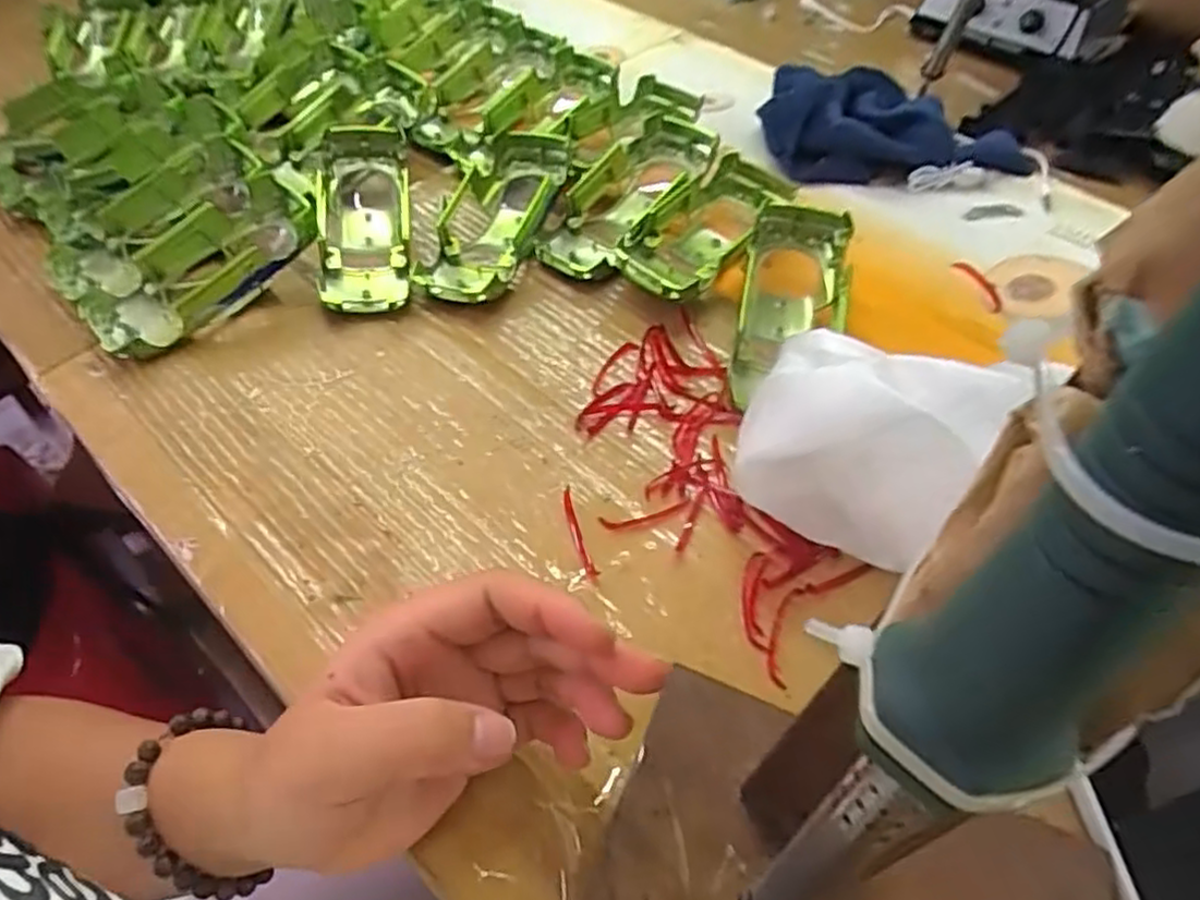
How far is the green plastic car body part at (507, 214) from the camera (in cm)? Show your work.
Endpoints: (533, 132), (447, 301)
Real size ~ 11.6 cm
Size in the image = sqrt((533 - 447)**2 + (301 - 132)**2) = 190 px
Focal length ~ 760 px
Distance = focal length * real size / size in the image = 760 * 11.6 / 190 = 46.4 cm
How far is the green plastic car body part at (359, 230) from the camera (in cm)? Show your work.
Endpoints: (365, 125), (364, 314)
Real size ~ 11.7 cm
Size in the image = sqrt((365 - 364)**2 + (314 - 125)**2) = 189 px
Distance = focal length * real size / size in the image = 760 * 11.7 / 189 = 47.0 cm
